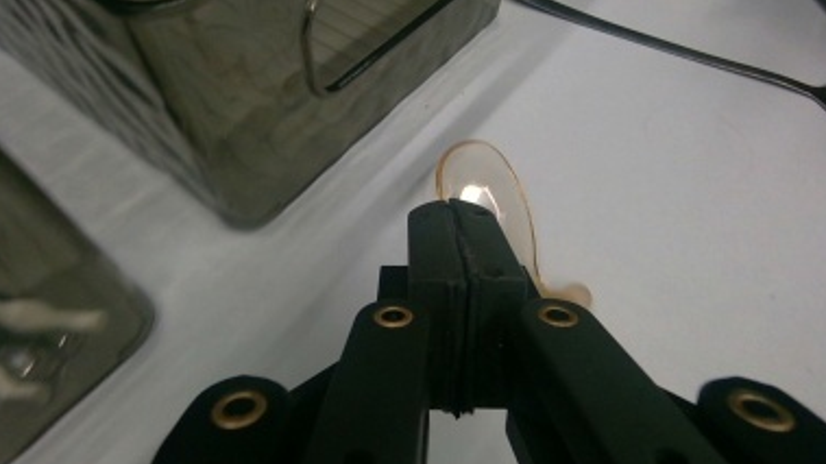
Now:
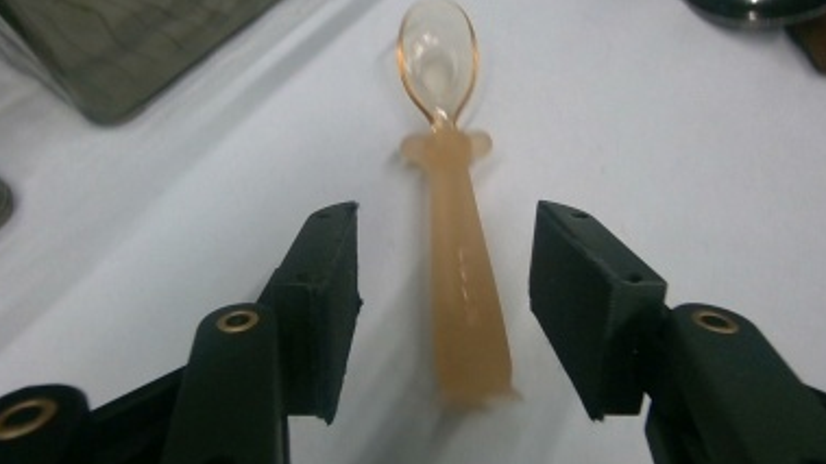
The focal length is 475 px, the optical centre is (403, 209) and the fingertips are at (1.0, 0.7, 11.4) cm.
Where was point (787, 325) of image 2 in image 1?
out of view
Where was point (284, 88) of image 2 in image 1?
[422, 191]
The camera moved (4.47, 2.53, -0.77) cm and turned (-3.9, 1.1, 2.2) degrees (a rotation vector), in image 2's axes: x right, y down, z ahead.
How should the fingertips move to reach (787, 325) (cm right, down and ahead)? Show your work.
In image 1: out of view, so can't triangulate
Estimated depth: about 13.0 cm
Right of the camera: about 10.7 cm
Down from the camera: about 3.2 cm
Offset = (right, down, depth) - fingertips = (10.7, 3.2, 13.0) - (1.0, 0.7, 11.4) = (9.7, 2.5, 1.6) cm
Between the fingers? no
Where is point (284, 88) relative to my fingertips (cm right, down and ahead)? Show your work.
In image 1: (422, 191)
Lens distortion: small
Corrected for the turn = (422, 191) rotated by (3.9, -1.1, -2.2) degrees = (412, 158)
Shift in x = 412 - 284 = 128 px
Pixels from centre = 412 - 403 = 9 px
Depth = (focal length * move right - pixels from centre * move ahead) / shift = (475 * 4.47 - 9 * (-0.77)) / 128 = (2123.25 - (-6.93)) / 128 = 2130.18 / 128 = 16.6 cm
Right of the camera = (x - centre x) * depth / focal length = (284 - 403) * 16.6 / 475 = -4.2 cm
Down from the camera = (y - centre y) * depth / focal length = (88 - 209) * 16.6 / 475 = -4.2 cm
Offset = (right, down, depth) - fingertips = (-4.2, -4.2, 16.6) - (1.0, 0.7, 11.4) = (-5.2, -4.9, 5.2) cm
Between the fingers? no
